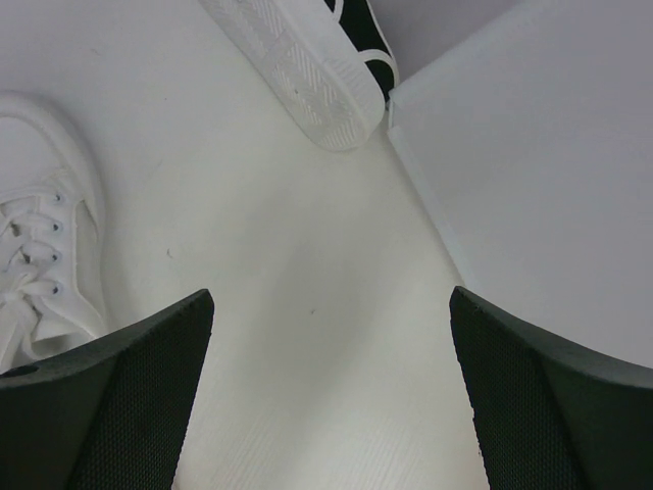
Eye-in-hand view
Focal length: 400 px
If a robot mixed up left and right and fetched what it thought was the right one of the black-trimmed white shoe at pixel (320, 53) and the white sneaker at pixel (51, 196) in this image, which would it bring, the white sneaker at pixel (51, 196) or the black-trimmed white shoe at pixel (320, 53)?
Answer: the white sneaker
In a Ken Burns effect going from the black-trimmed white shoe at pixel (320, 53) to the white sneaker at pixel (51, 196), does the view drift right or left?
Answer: left
